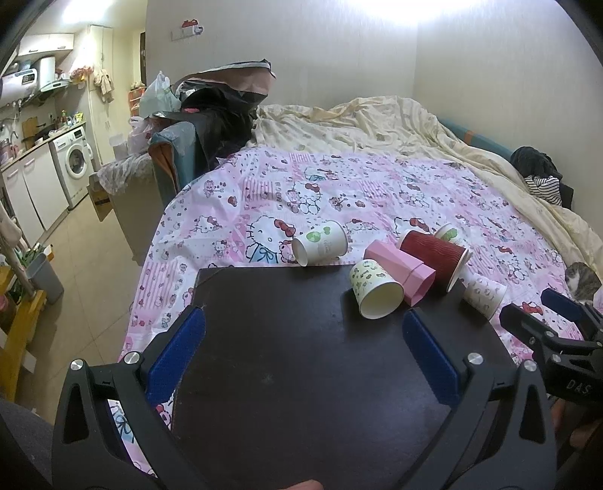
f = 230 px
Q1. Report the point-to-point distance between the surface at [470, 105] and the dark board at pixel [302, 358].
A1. 160.5 centimetres

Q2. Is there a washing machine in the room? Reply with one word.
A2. Yes

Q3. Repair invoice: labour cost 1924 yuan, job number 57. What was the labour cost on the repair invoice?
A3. The labour cost was 1924 yuan.

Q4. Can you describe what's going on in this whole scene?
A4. Several cups lie on their sides at the edge of a dark, flat surface, in front of a pink Hello Kitty sheet with rumpled cream fabric behind it. Black gripper jaws with blue pads reach in from the bottom and right of the view. On the left, a tiled floor leads to a kitchen area with white cabinets and a front-loading washing machine.

